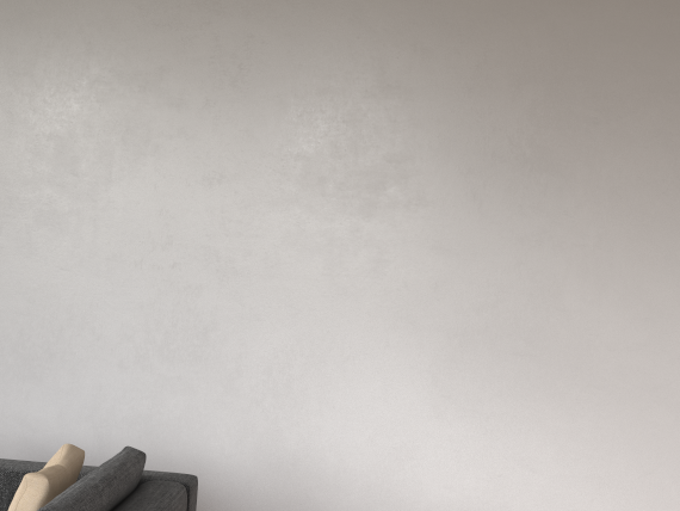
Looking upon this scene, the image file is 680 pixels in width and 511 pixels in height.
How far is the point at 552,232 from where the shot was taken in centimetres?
540

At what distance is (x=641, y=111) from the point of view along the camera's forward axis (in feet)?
17.7

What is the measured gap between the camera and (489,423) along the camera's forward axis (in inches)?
213

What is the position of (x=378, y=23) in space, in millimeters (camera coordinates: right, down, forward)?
(201, -1202, 5439)

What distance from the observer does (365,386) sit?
214 inches

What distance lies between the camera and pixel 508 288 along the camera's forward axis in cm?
541

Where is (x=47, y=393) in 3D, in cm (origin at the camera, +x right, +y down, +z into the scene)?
(-149, 70, 549)

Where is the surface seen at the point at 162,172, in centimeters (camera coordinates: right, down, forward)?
(-91, -43, 547)

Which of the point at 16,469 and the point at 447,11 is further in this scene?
the point at 447,11

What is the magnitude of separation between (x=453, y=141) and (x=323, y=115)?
0.68 meters

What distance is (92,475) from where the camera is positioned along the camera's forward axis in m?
3.75

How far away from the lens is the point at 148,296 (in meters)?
5.47

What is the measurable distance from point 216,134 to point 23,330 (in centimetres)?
140

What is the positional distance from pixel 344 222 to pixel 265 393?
3.14 feet

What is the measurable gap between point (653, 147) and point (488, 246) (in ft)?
3.27

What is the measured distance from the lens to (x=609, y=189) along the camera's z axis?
5.39 m

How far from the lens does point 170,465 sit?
546 centimetres

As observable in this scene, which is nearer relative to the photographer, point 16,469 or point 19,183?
point 16,469

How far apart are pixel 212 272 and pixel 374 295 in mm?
833

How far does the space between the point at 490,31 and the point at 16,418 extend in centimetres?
313
